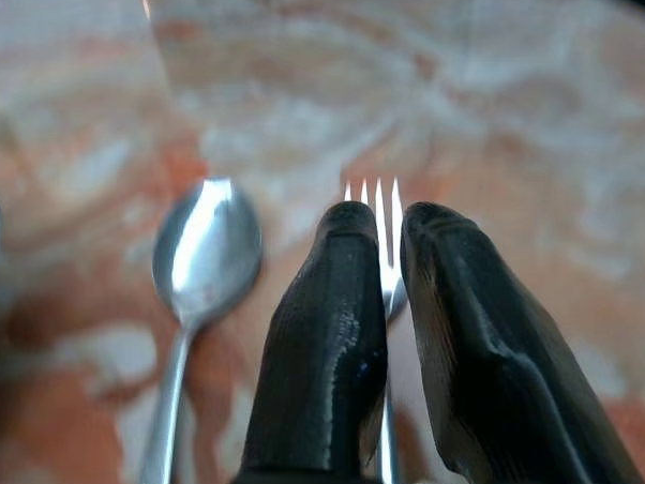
more remote of the point at (624, 422) and the point at (311, 162)	the point at (311, 162)
the point at (308, 118) depth (from camera)	9.8 inches
the point at (538, 262) z distance from camera	6.1 inches
more distant of the point at (141, 89) / the point at (315, 258)	the point at (141, 89)
